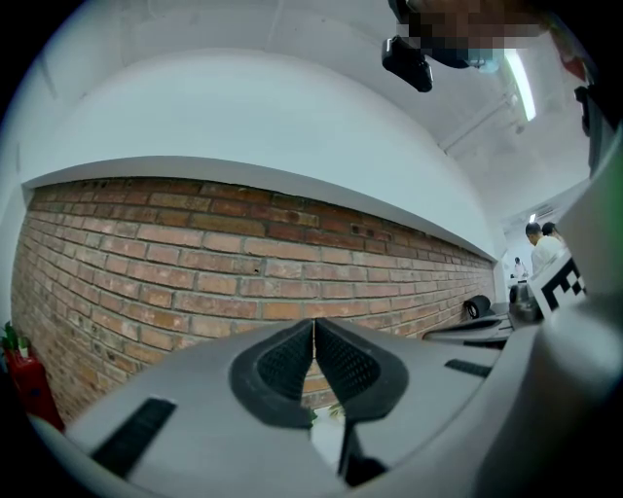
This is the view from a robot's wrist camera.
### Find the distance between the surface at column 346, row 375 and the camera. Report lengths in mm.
70

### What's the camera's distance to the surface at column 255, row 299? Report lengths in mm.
366

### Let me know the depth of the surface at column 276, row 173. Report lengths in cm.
34.6

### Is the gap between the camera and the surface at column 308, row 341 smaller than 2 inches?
no

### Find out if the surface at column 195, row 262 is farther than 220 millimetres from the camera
yes

